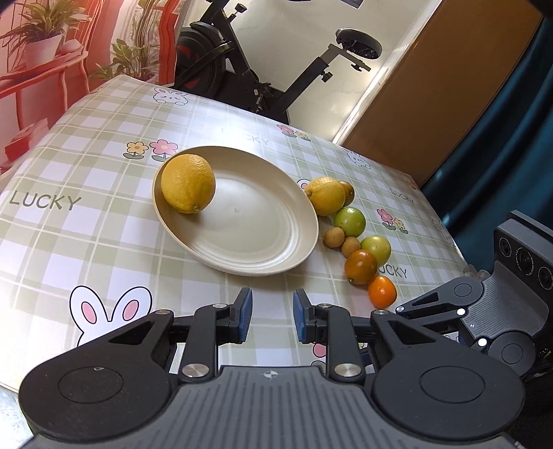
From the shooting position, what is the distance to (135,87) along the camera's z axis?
1.327ft

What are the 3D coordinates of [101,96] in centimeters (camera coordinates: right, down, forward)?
(-30.7, -24.8, 34.3)

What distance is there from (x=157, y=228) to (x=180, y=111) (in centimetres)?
27.4

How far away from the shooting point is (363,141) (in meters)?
0.771

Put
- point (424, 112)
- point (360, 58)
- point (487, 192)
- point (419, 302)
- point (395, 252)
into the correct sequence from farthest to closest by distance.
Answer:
point (360, 58) > point (424, 112) > point (487, 192) > point (395, 252) > point (419, 302)

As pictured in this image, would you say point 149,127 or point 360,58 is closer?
point 149,127

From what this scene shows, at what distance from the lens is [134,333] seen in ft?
0.257

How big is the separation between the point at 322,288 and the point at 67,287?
258mm

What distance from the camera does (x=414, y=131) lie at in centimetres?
68.2

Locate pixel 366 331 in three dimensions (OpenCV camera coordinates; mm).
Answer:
(39, 41, 97)

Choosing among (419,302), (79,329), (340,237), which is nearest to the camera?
(79,329)

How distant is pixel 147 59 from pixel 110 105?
2.461 ft

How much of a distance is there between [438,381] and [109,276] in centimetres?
22.9

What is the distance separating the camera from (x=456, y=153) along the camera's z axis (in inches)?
25.51

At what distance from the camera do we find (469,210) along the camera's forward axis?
617 mm

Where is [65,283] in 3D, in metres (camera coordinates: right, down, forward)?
(-0.172, 0.042, 0.163)

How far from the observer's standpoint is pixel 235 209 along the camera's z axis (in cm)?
29.9

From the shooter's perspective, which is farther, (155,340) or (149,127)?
(149,127)

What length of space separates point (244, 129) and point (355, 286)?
33.3 centimetres

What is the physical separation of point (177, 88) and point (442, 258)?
132.1 cm

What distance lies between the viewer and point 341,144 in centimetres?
83.0

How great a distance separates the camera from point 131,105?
358mm

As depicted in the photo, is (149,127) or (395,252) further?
(395,252)
